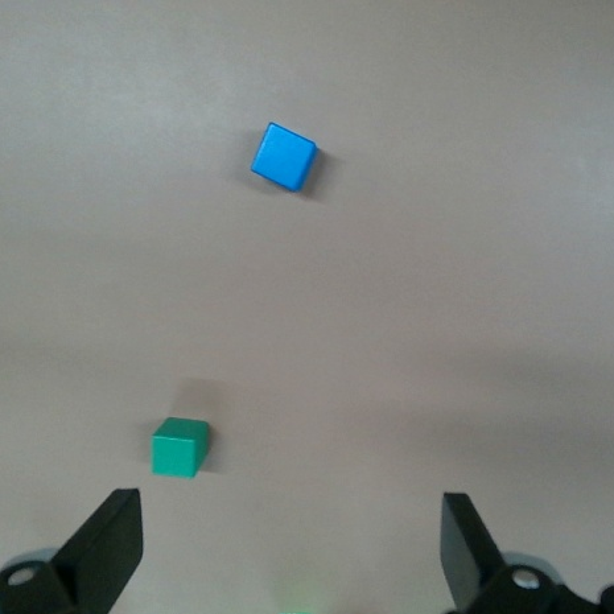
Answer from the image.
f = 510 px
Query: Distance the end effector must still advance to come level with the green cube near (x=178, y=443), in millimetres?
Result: 394 mm
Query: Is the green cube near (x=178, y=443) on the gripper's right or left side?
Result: left
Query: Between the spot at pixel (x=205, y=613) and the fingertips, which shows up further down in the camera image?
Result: the spot at pixel (x=205, y=613)
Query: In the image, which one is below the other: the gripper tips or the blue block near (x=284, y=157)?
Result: the gripper tips
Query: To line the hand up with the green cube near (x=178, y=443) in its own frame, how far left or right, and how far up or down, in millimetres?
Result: 155 mm to the left, then 125 mm down
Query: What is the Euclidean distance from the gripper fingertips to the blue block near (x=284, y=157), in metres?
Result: 0.393 m
